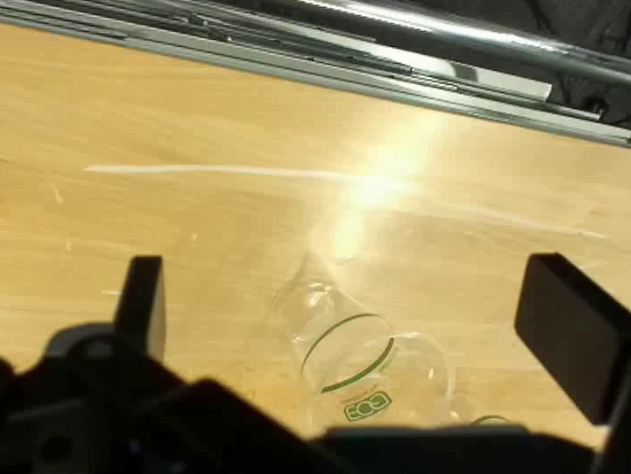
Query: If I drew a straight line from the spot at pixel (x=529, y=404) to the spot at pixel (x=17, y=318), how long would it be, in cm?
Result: 46.3 cm.
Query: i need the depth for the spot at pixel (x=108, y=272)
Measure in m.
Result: 0.421 m.
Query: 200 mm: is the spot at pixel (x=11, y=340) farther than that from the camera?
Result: Yes.
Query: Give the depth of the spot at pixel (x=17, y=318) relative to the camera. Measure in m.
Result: 0.407 m.
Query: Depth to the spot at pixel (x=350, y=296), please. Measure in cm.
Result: 51.1 cm.
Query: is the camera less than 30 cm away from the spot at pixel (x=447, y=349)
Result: No.
